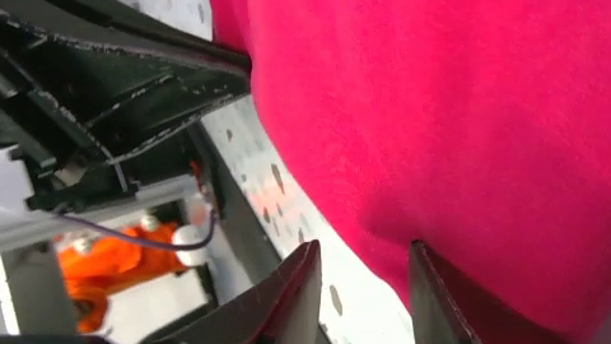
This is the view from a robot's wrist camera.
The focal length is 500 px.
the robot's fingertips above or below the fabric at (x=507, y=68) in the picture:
below
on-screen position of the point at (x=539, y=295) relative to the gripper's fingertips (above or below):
below
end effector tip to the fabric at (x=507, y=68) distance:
77 mm
